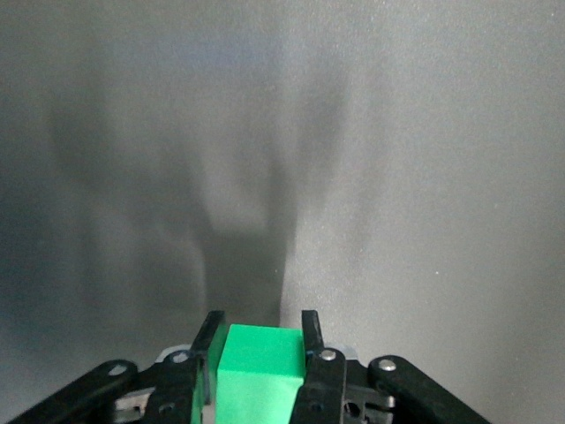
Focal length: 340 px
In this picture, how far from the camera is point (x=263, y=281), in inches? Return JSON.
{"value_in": 7.7}
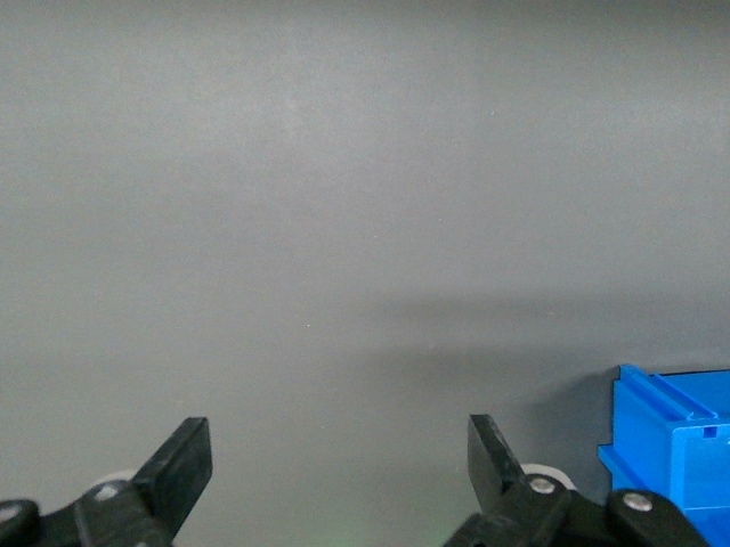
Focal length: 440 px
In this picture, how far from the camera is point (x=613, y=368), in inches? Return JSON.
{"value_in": 22.3}
